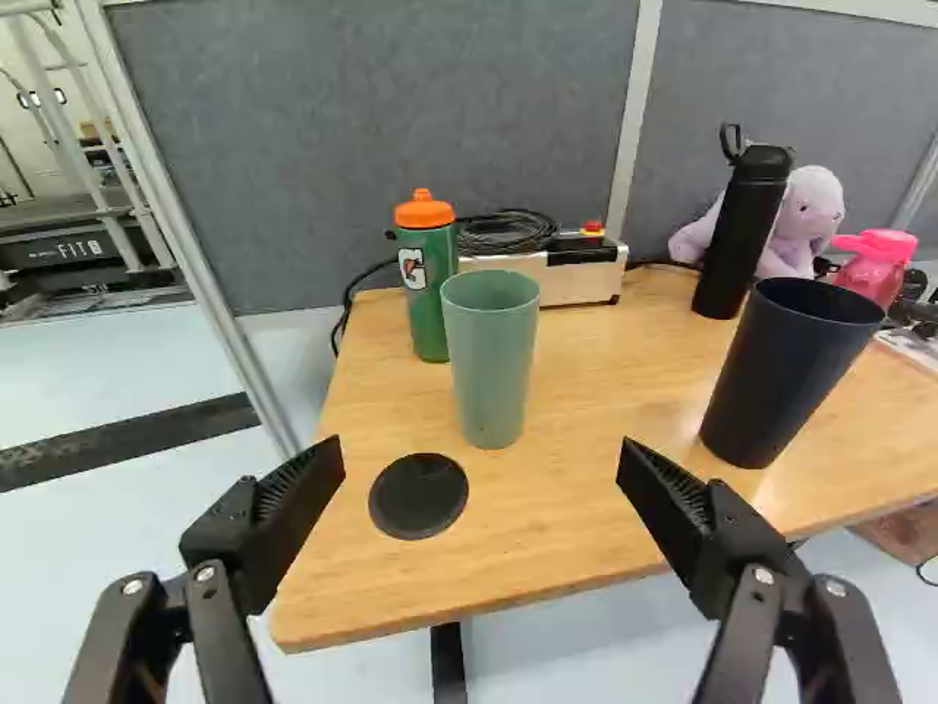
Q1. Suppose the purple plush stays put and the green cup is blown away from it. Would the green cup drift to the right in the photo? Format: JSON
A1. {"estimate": "no"}

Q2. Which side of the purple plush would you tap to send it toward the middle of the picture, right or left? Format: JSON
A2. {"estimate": "right"}

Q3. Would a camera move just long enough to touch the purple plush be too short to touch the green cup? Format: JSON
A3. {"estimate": "no"}

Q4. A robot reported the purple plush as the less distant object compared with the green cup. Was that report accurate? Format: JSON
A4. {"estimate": "no"}

